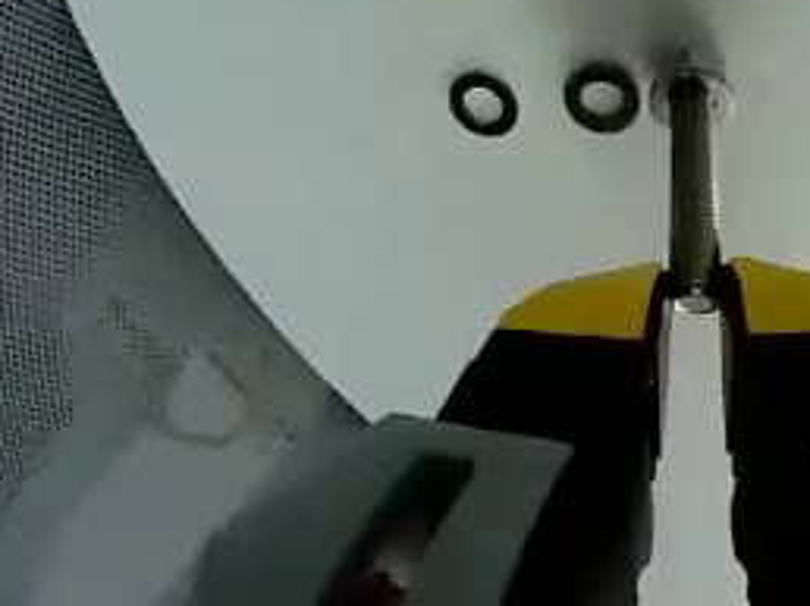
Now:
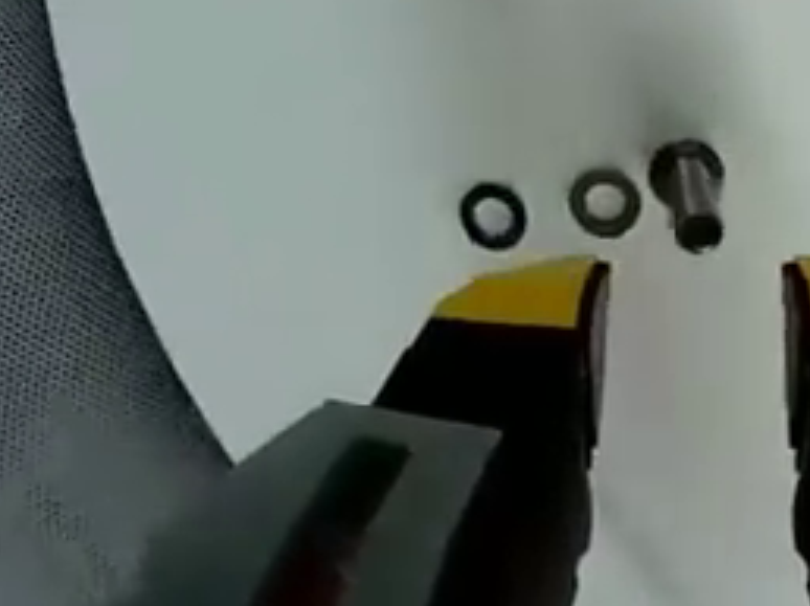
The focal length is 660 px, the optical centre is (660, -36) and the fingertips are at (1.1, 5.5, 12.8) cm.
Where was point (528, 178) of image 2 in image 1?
[518, 69]
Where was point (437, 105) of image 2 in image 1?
out of view
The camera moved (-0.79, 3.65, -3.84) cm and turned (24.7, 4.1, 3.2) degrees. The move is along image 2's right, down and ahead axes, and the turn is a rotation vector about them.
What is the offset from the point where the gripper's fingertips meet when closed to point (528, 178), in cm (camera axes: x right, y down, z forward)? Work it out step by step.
In image 1: (518, 69)
Lens distortion: small
Without the rotation = (518, 69) rotated by (-24.7, -4.1, -3.2) degrees = (451, 423)
Parallax in y = 423 - 178 = 245 px
Pixels from centre = 423 - (-36) = 459 px
Depth = (focal length * move down - pixels from centre * move ahead) / parallax = (660 * 3.65 - 459 * (-3.84)) / 245 = (2409 - (-1762.56)) / 245 = 4171.56 / 245 = 17.0 cm
Right of the camera: about -3.6 cm
Down from the camera: about 5.8 cm
From the fingertips = (right, down, depth) - fingertips = (-3.6, 5.8, 17.0) - (1.1, 5.5, 12.8) = (-4.7, 0.3, 4.2) cm
Between the fingers? no
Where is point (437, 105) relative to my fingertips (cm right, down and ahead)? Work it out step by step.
In image 1: out of view, so can't triangulate
Depth: about 18.0 cm
Right of the camera: about -6.4 cm
Down from the camera: about 4.1 cm
From the fingertips = (right, down, depth) - fingertips = (-6.4, 4.1, 18.0) - (1.1, 5.5, 12.8) = (-7.5, -1.4, 5.2) cm
Between the fingers? no
